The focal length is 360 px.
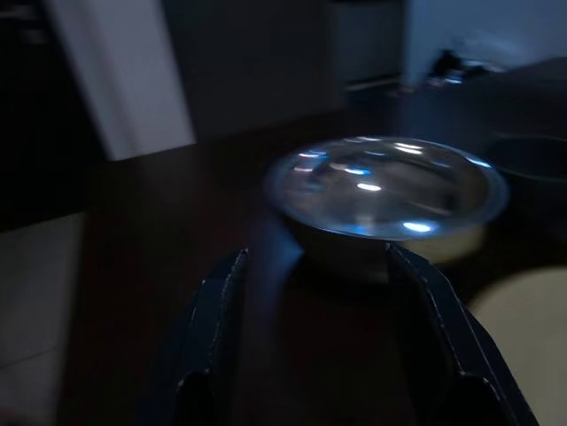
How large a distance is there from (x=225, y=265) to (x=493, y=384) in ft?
0.21

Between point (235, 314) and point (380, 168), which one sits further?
point (380, 168)

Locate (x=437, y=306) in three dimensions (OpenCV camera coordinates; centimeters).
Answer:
(3.2, 2.0, 7.6)

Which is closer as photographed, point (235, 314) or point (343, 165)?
point (235, 314)

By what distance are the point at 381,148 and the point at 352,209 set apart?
0.07 meters

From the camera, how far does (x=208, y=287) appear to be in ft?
0.28

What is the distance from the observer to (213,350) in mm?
67

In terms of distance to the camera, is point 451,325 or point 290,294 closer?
point 451,325

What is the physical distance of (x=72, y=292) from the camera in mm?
321

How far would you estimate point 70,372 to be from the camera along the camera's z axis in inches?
9.98

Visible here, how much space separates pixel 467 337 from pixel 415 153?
26.0 centimetres

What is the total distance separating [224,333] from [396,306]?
4.9 cm

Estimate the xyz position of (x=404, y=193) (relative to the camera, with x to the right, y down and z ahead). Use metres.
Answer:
(0.098, -0.015, 0.297)

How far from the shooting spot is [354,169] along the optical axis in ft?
1.04

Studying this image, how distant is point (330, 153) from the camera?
1.071ft

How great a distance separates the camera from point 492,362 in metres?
0.07

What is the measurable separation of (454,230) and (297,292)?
0.13m

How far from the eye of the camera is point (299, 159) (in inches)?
12.43

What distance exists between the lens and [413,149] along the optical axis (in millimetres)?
309

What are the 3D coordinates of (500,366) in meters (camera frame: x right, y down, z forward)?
(0.039, 0.028, 0.065)
